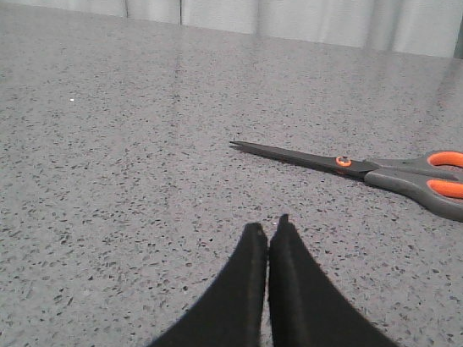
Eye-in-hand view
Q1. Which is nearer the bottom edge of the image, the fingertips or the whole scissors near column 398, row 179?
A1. The fingertips.

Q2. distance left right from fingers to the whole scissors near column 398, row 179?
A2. Right by 8.6 cm.

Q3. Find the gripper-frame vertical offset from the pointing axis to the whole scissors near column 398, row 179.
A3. Down by 5.2 cm.

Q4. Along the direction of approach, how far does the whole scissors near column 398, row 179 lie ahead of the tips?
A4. Around 14.8 cm.

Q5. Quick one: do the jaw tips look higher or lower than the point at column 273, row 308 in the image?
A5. Higher.

